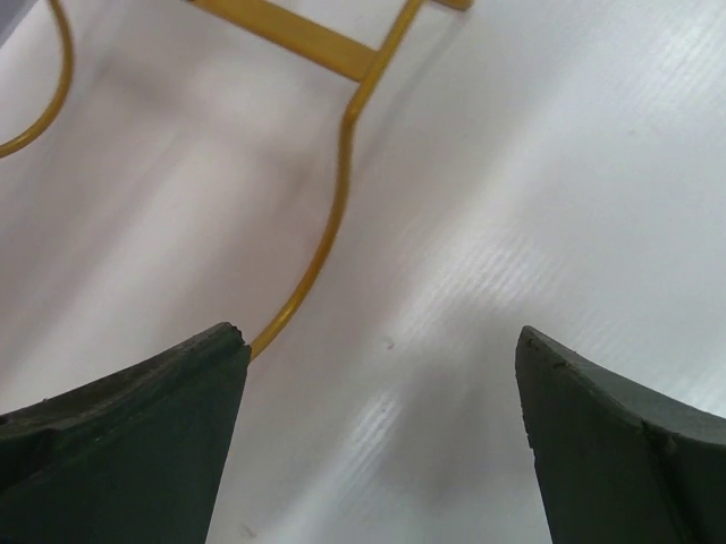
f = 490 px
[request] Give me the range from the camera to the surface at [133, 229]. I need it in centimeters. Reply in plain English.
[reply] About 22.1 centimetres from the camera.
[request] If I drew a straight line from the surface at [133, 229] to the surface at [109, 283], how long would it be? I need it in centimeters. Reply in plain English.
[reply] Looks like 2.6 centimetres.
[request] Checking: how far is the surface at [85, 418] from the surface at [381, 502]? I need it in centimeters. Reply in plain English.
[reply] My estimate is 12.9 centimetres.
